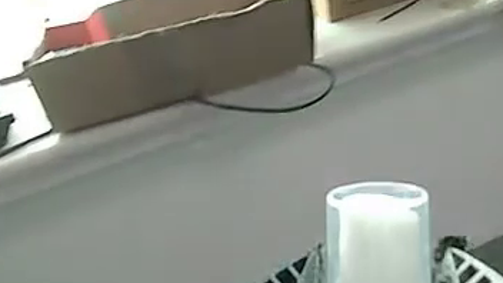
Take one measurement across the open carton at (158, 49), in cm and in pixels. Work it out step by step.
Real span ≈ 18.3 cm
Edges: (35, 86), (310, 6)
Apparent span = √((310 − 35)² + (86 − 6)²) = 286 px
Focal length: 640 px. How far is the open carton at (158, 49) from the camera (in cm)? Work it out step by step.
Depth = focal length × real span ÷ apparent span = 640 × 18.3 ÷ 286 = 41.0 cm
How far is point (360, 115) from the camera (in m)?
0.55
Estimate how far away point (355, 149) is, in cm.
56.4
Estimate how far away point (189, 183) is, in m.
0.50
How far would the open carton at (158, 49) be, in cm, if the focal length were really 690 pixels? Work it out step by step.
Depth = focal length × real span ÷ apparent span = 690 × 18.3 ÷ 286 = 44.2 cm
